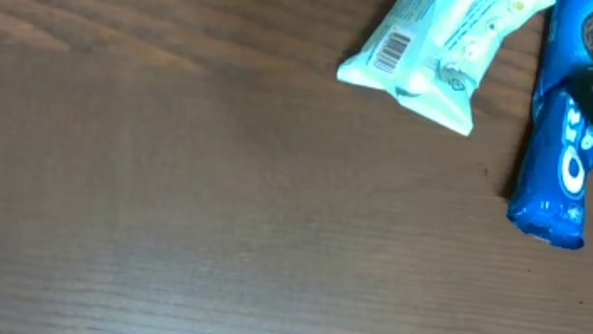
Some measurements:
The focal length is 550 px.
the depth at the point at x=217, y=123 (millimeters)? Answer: ~330 millimeters.
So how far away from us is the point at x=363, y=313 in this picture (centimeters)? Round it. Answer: ~33 centimeters.
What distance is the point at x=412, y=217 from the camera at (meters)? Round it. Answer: ~0.34 meters.
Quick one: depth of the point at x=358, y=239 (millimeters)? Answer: ~332 millimeters.
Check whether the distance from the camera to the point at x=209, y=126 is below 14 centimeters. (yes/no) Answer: No.
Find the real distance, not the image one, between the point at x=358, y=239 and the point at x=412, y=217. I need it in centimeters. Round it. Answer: ~4 centimeters.
